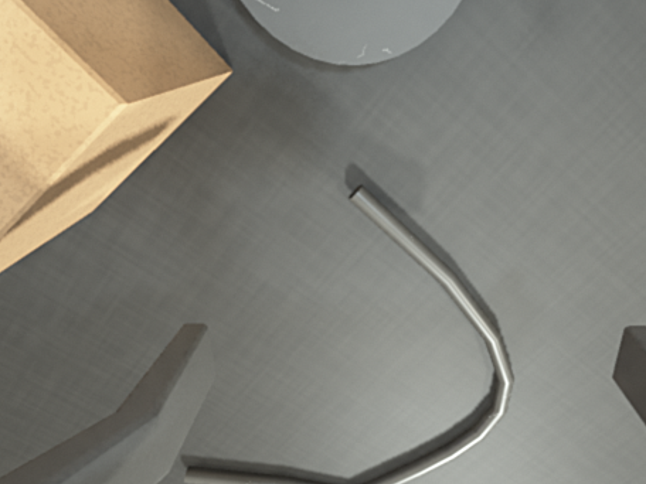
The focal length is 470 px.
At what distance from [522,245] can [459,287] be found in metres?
0.03

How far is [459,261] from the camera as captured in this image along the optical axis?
17.2 centimetres

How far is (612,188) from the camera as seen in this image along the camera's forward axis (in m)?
0.15

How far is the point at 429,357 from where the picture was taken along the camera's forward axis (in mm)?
192

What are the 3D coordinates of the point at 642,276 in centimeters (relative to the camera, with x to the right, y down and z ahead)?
(12.3, 1.3, 16.8)

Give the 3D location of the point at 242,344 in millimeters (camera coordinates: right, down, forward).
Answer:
(-32, 42, 196)

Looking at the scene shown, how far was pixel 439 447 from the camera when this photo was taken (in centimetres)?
21.0

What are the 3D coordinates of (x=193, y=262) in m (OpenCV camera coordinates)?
(-0.048, 0.008, 0.182)

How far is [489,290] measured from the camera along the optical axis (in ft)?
0.58

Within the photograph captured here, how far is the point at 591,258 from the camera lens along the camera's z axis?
16.7 centimetres

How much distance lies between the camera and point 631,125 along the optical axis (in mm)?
146

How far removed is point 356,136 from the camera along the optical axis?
6.16 inches

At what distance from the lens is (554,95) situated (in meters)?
0.14

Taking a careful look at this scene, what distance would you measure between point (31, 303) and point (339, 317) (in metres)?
0.12
